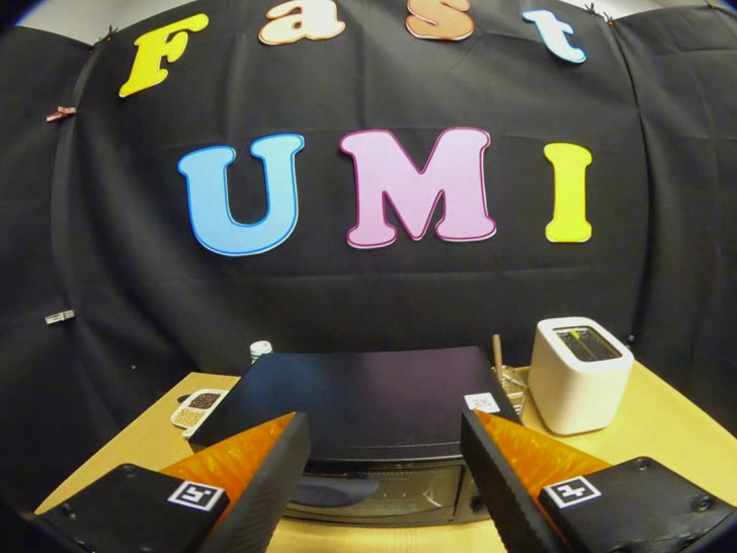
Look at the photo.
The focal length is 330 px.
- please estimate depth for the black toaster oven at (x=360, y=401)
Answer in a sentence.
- Relative to the camera, the black toaster oven at (x=360, y=401) sits at a depth of 34 centimeters.
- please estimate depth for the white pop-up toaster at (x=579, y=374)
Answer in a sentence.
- Relative to the camera, the white pop-up toaster at (x=579, y=374) sits at a depth of 40 centimeters.
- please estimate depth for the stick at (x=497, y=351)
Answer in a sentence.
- Relative to the camera, the stick at (x=497, y=351) sits at a depth of 58 centimeters.
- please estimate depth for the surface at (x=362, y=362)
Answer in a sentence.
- Relative to the camera, the surface at (x=362, y=362) sits at a depth of 44 centimeters.
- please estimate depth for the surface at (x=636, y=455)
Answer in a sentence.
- Relative to the camera, the surface at (x=636, y=455) sits at a depth of 31 centimeters.
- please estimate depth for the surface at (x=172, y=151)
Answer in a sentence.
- Relative to the camera, the surface at (x=172, y=151) sits at a depth of 75 centimeters.
